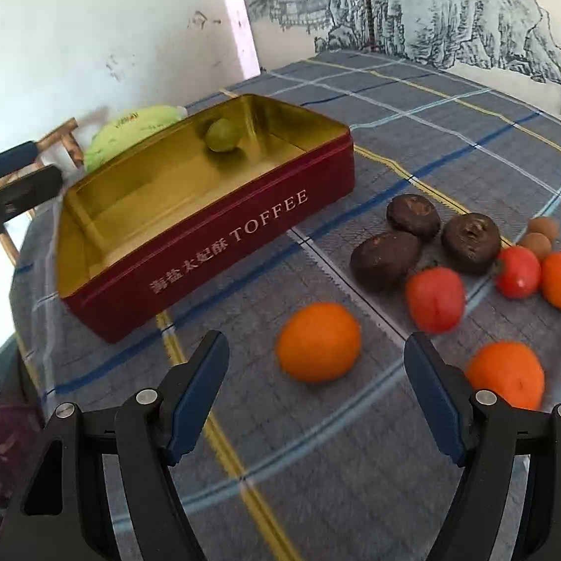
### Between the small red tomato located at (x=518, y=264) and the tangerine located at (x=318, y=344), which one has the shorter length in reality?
the small red tomato

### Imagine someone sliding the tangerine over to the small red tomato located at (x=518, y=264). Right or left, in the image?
right

